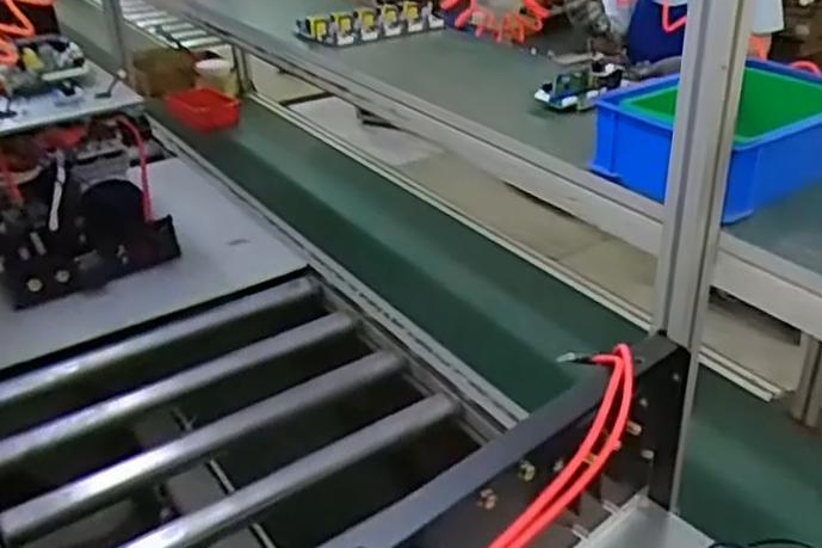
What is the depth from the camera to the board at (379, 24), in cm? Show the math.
Opposite edges: (296, 36), (439, 12)
Real size parallel to the image plane ≈ 26.4 cm
Apparent size = √((439 - 296)² + (36 - 12)²) = 145 px
Focal length ≈ 810 px
Depth = focal length × real size / apparent size = 810 × 26.4 / 145 = 147.5 cm
